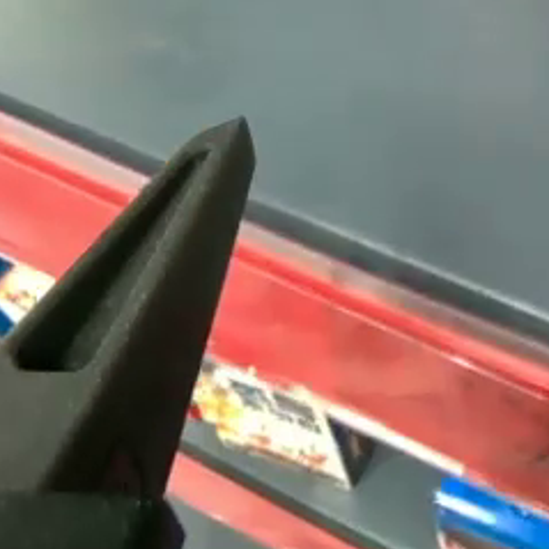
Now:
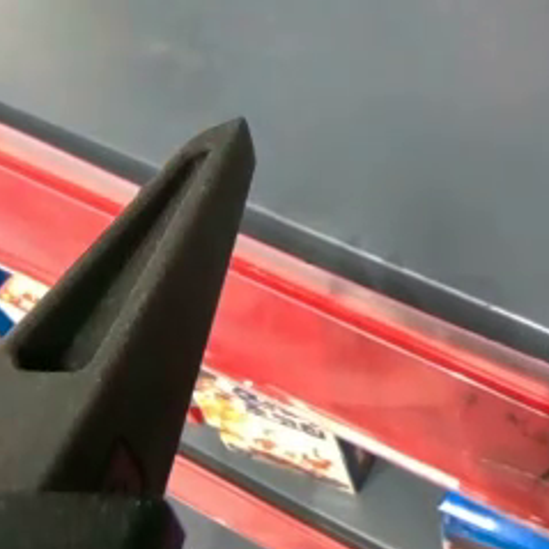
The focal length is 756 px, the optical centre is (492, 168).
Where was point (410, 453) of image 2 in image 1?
[413, 438]
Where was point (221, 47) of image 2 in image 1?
[222, 41]
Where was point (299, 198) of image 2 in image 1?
[302, 189]
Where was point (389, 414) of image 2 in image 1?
[392, 400]
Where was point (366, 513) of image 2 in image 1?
[362, 509]
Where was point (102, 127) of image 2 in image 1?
[105, 120]
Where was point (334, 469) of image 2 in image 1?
[330, 464]
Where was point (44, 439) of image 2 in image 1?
on the gripper
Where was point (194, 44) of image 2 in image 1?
[194, 39]
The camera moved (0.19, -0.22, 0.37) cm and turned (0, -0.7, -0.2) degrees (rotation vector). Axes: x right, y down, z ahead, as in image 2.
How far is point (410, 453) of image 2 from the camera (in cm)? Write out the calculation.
Same point in image 1: (413, 438)
Lens distortion: small
Corrected for the turn = (413, 438) rotated by (0, 0.7, 0.2) degrees = (421, 437)
Shift in y = 437 - 453 = -16 px
Pixels from centre = 437 - 168 = 269 px
Depth = (focal length * move down - pixels from centre * move ahead) / shift = (756 * (-0.22) - 269 * 0.37) / (-16) = (-166.32 - 99.53) / (-16) = -265.85 / (-16) = 16.6 cm
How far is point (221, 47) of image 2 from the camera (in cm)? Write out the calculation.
Same point in image 1: (222, 41)
Lens distortion: small
Corrected for the turn = (222, 41) rotated by (0, 0.7, 0.2) degrees = (233, 41)
Shift in x = 233 - 221 = 12 px
Pixels from centre = 233 - 492 = -259 px
Depth = (focal length * move right - pixels from centre * move ahead) / shift = (756 * 0.19 - (-259) * 0.37) / 12 = (143.64 - (-95.83)) / 12 = 239.47 / 12 = 20.0 cm
